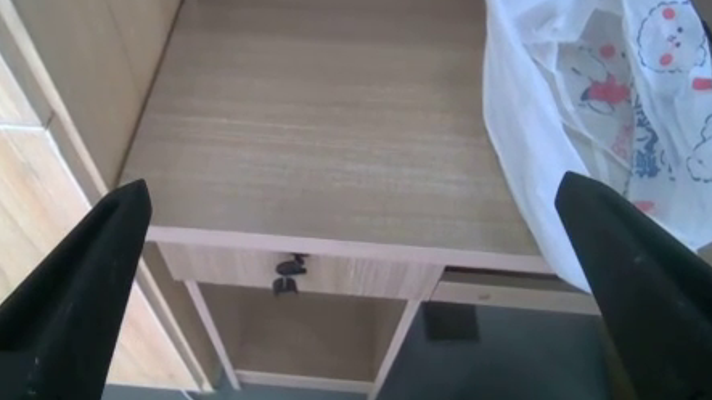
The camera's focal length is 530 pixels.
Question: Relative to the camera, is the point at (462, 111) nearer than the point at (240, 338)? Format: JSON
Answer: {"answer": true}

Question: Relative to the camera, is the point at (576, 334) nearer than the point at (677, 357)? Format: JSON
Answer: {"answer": false}

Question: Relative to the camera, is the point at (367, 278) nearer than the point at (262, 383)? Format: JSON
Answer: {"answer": true}

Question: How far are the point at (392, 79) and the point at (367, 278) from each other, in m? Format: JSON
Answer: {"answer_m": 0.212}

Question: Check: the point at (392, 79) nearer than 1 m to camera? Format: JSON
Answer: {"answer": true}

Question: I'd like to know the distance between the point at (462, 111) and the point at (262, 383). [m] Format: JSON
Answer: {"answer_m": 0.712}

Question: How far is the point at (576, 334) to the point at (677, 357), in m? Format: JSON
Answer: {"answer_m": 1.202}

